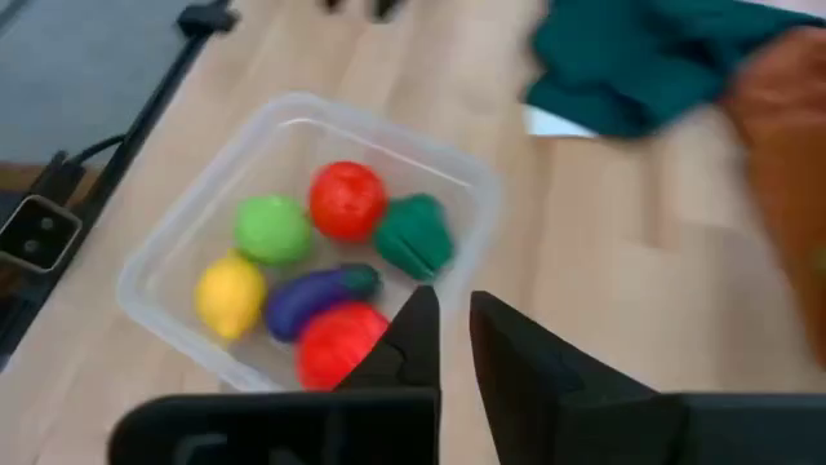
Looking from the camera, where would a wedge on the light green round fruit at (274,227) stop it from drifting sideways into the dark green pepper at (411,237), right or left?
right
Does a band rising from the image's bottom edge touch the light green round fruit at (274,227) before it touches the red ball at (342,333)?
no
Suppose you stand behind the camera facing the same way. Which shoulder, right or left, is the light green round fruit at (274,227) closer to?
left
